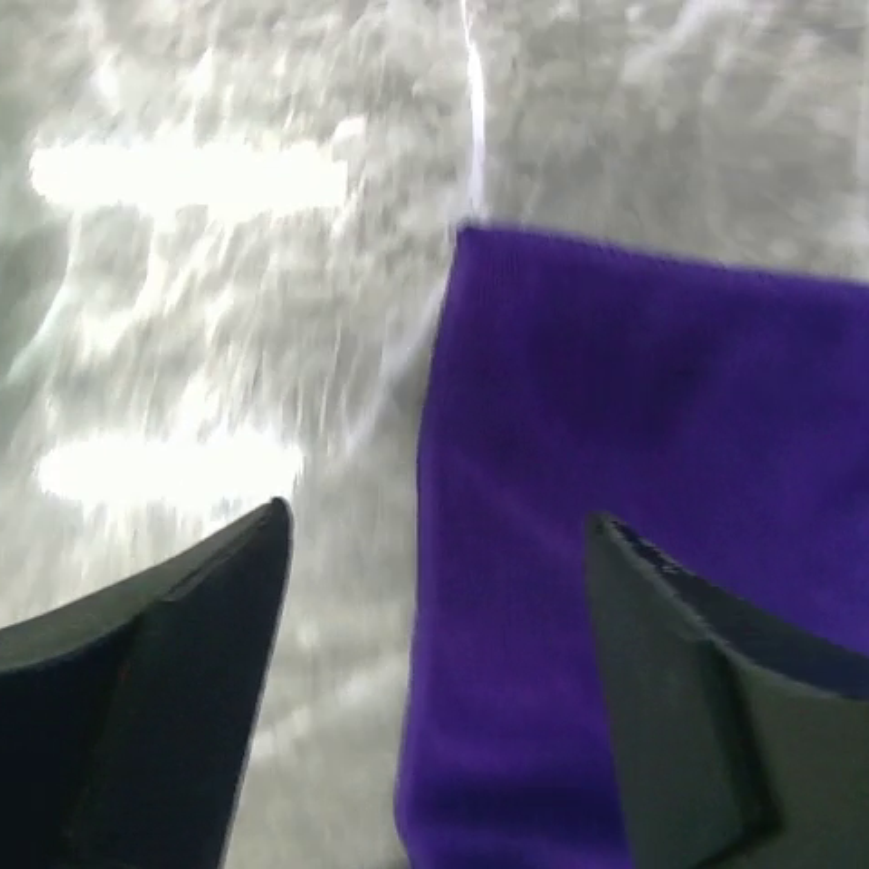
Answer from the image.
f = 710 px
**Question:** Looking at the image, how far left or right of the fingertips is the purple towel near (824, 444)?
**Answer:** Right by 11.8 cm

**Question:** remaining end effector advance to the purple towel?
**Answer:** Approx. 5.9 cm

